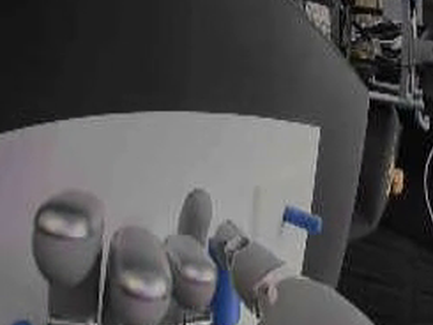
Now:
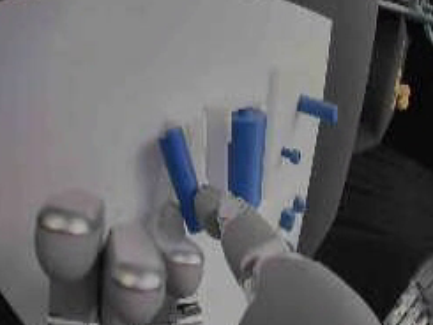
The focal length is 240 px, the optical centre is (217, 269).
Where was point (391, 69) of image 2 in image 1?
[384, 157]
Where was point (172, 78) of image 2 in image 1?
[154, 209]
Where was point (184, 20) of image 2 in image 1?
[167, 153]
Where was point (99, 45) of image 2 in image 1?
[86, 180]
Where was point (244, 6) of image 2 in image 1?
[228, 131]
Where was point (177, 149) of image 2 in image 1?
hidden
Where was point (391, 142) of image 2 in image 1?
[388, 224]
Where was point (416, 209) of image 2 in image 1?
[413, 291]
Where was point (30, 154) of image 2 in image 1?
[22, 274]
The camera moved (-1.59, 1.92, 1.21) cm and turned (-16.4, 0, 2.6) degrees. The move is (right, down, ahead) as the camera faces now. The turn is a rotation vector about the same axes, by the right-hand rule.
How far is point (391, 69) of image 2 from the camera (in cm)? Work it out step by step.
Match in image 1: (384, 157)
Lens distortion: too large to triangulate
Depth by eye ≈ 102.4 cm
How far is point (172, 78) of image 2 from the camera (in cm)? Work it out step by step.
Match in image 1: (154, 209)
Lens distortion: too large to triangulate
Depth by eye ≈ 11.9 cm
